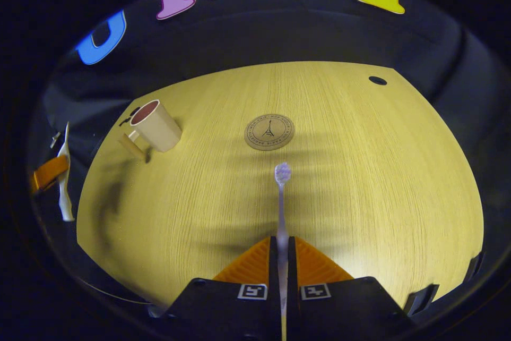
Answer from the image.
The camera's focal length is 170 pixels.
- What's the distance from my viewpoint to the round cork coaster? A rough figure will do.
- 29 cm
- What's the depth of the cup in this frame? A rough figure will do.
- 24 cm
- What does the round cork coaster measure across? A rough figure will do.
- 9 cm
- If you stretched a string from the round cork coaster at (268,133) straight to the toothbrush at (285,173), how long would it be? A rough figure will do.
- 14 cm
